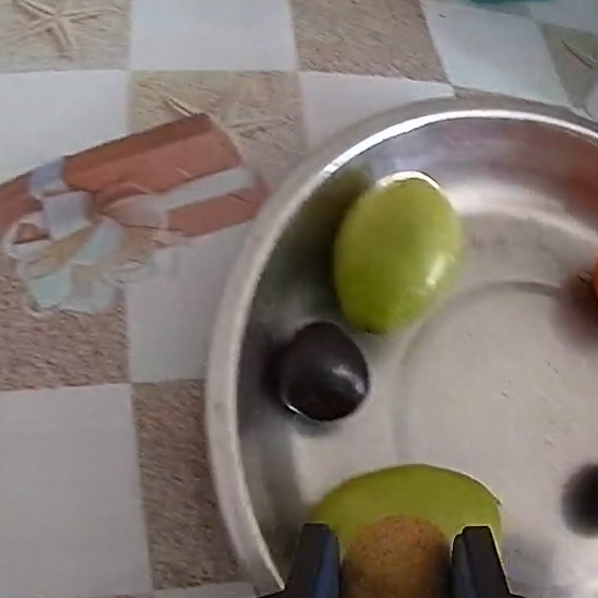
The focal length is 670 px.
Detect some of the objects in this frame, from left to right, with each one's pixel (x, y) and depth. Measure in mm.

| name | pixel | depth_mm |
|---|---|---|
| green fruit | [398, 248] | 191 |
| green fruit | [451, 501] | 167 |

